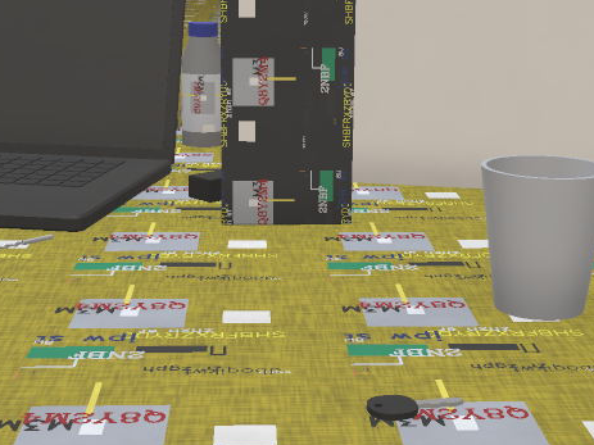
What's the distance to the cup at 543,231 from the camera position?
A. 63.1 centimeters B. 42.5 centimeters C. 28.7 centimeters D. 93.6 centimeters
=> A. 63.1 centimeters
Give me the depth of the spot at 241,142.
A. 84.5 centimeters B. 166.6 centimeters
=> A. 84.5 centimeters
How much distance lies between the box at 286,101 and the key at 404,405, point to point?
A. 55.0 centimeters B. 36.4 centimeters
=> B. 36.4 centimeters
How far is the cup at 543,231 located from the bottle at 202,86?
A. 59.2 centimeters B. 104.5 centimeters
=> A. 59.2 centimeters
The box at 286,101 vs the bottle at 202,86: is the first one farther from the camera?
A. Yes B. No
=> B. No
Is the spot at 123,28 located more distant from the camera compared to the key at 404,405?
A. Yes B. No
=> A. Yes
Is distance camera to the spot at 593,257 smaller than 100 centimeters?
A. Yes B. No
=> A. Yes
